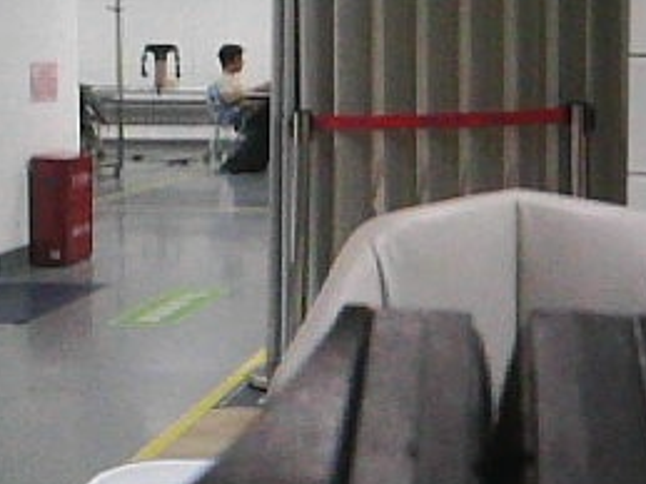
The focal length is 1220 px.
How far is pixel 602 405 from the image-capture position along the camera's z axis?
0.320 feet

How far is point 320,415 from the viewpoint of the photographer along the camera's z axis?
98 millimetres

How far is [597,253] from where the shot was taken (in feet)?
3.931

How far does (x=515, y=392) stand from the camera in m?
0.105

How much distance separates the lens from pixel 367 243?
4.018 ft

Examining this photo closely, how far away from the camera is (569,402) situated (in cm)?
9.8
